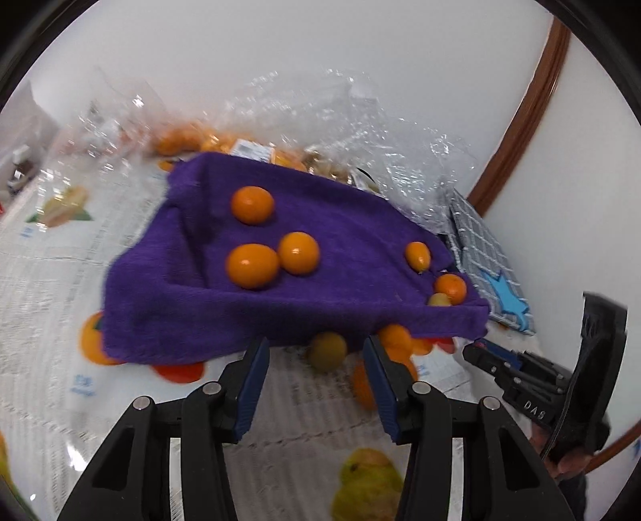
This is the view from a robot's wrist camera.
Straight-line distance, the small greenish fruit at (327, 352) to the purple towel at (208, 305) in cm? Round it. Reply in plain English.
The 3D distance between the small greenish fruit at (327, 352) and the purple towel at (208, 305) comes to 8 cm.
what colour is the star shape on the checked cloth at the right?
Bright blue
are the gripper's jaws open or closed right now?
Open
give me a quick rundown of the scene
A black gripper with two jaws is reaching over a table with a fruit-print cover. A purple cloth lies in the middle with small orange fruits on and around it, and clear plastic bags sit behind it. A second black device with a hand by it is at the right.
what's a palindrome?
It's a word or phrase that reads the same forwards and backwards, like "level".
